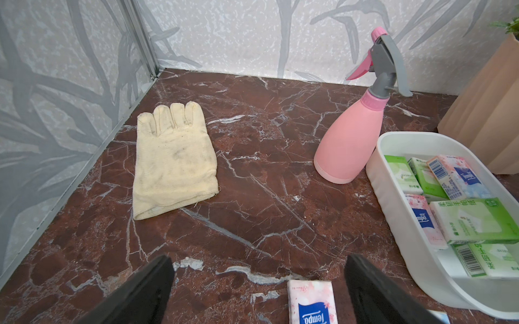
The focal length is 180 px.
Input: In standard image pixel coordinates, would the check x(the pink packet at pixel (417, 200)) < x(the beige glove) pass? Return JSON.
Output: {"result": "no"}
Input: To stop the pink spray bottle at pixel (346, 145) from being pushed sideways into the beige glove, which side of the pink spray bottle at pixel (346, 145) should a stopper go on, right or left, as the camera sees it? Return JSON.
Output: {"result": "left"}
